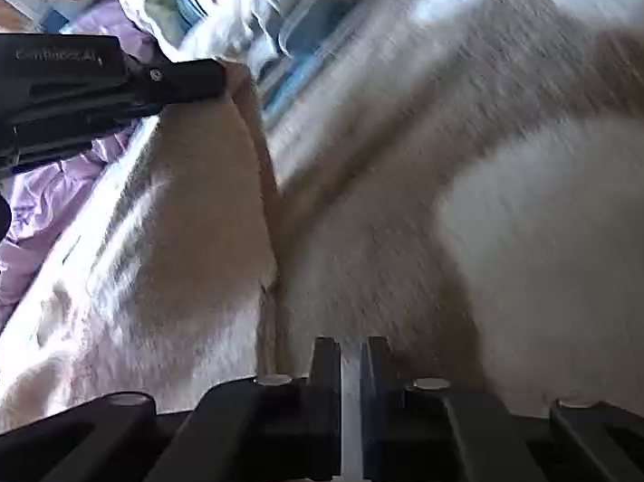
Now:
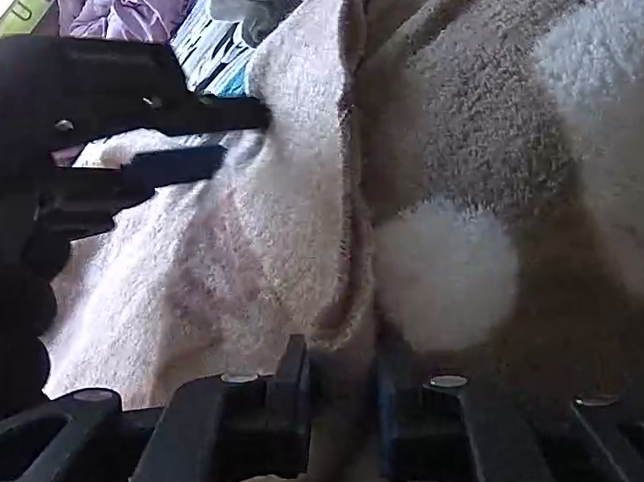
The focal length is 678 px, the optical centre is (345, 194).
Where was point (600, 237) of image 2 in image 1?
[496, 401]
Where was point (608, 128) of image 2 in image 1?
[507, 286]
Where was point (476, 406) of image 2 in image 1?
on the gripper
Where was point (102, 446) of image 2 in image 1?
on the gripper
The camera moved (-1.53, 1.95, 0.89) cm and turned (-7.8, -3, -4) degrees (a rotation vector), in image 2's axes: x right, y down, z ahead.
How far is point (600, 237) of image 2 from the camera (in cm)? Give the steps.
In image 1: (496, 401)
Lens distortion: too large to triangulate
Depth by eye ≈ 13.4 cm
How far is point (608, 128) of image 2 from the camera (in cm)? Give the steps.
In image 1: (507, 286)
Lens distortion: too large to triangulate
Depth by eye ≈ 14.6 cm
